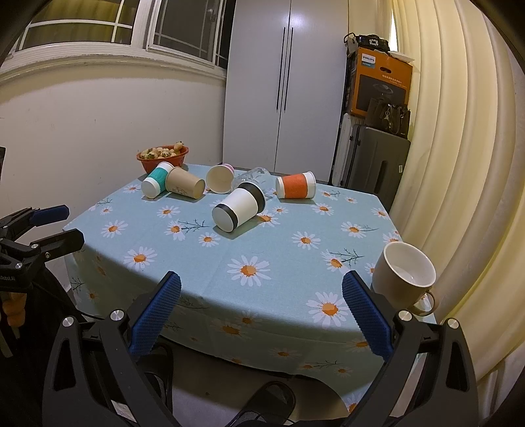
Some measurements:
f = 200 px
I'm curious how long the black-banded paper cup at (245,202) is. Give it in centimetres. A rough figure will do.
about 11 cm
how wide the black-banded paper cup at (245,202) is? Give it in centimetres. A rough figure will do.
about 6 cm
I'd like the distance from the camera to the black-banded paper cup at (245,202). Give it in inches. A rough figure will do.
about 15 in
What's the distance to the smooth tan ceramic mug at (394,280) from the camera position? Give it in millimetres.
about 211 mm
